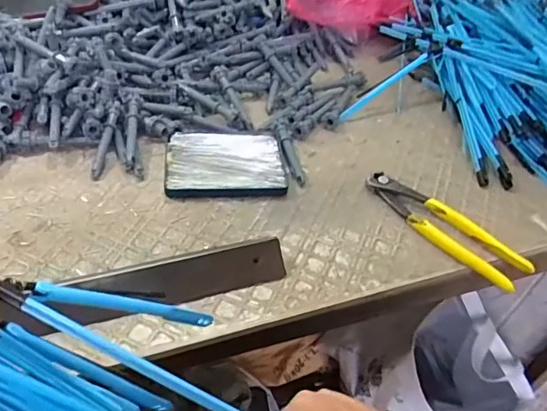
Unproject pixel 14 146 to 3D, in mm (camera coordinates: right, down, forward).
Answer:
(-284, -64, 506)

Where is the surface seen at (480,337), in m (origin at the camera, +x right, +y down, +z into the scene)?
(0.373, 0.239, 0.935)

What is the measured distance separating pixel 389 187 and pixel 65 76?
0.383 m

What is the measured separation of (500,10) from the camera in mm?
689

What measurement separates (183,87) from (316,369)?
781 millimetres

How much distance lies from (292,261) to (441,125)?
31.1cm

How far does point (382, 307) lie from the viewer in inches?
37.78

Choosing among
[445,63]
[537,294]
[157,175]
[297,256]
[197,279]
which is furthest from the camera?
[537,294]

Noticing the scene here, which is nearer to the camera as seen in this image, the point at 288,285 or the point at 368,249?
the point at 288,285

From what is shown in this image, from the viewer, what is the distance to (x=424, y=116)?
0.655 metres

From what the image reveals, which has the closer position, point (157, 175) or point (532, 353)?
point (157, 175)

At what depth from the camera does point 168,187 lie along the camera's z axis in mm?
496

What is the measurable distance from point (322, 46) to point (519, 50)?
0.858 ft

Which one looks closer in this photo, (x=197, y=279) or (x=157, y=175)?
(x=197, y=279)

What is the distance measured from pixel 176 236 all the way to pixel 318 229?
0.451ft

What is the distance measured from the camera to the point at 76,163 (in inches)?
20.20

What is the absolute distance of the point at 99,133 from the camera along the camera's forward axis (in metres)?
0.520

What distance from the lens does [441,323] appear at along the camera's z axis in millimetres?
997

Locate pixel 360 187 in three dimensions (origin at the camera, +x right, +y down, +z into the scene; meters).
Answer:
(0.090, -0.019, 0.530)

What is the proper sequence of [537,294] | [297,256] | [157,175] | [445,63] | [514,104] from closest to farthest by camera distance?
[297,256] < [157,175] < [514,104] < [445,63] < [537,294]

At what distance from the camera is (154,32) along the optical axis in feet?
2.110

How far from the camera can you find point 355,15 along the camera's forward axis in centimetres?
75.8

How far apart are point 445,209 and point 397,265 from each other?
86 millimetres
